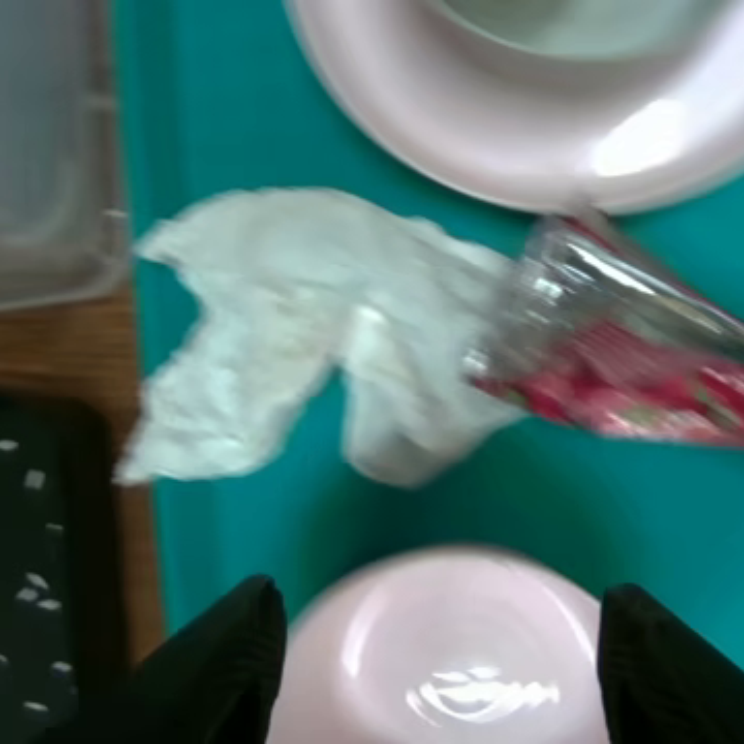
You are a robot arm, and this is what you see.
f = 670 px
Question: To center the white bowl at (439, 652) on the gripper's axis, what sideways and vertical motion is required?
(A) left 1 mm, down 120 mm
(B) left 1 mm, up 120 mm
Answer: (A)

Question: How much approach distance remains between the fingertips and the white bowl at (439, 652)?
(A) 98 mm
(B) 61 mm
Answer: (A)

